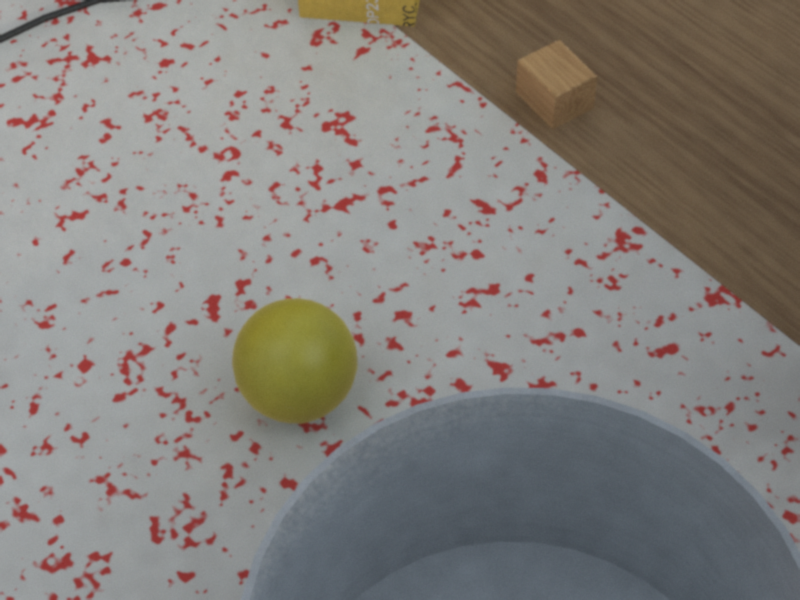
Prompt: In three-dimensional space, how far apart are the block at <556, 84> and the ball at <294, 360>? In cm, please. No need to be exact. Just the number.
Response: 23

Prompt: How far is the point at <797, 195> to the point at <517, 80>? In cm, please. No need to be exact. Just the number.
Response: 16

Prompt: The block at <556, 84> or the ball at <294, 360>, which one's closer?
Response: ball

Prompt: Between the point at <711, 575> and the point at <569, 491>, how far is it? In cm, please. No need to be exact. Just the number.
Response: 7

